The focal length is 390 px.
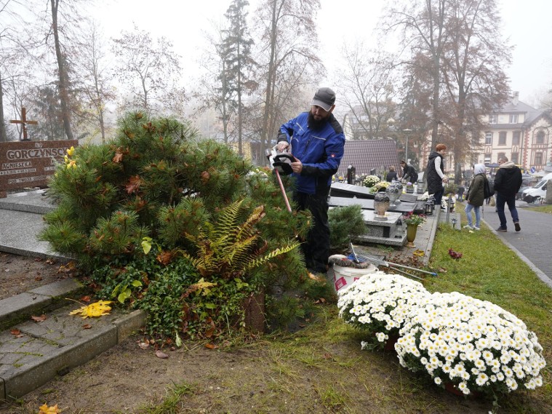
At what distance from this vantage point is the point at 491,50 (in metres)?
28.4

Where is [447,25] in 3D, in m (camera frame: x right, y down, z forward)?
(11.63, -12.29, 27.13)

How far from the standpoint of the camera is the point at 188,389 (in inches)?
92.9

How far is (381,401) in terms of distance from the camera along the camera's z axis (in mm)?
2478

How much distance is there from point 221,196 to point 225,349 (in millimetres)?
1571

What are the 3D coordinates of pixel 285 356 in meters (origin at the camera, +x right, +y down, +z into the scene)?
(0.07, 1.10, 2.90)

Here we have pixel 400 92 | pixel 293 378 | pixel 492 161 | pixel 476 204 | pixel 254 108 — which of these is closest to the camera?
pixel 293 378

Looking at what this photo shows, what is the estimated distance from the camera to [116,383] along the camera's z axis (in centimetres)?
238

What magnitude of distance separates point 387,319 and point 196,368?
4.63 ft

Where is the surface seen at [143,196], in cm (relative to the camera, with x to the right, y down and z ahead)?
(-123, -9, 362)

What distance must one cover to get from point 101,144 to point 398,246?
511cm

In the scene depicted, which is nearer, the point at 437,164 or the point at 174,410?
the point at 174,410

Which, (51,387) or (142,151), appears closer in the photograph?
(51,387)

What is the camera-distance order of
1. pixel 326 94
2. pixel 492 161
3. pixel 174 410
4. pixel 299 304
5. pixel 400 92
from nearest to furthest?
pixel 174 410, pixel 299 304, pixel 326 94, pixel 400 92, pixel 492 161

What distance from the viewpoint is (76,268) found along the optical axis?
366cm

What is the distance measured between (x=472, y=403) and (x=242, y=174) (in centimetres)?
277

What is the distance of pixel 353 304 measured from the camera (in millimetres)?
3151

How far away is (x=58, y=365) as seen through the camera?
2400 mm

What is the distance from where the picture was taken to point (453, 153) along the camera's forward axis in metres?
29.4

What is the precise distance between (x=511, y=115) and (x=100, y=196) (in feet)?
262

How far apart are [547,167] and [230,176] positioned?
181 feet

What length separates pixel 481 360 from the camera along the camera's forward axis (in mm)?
2423
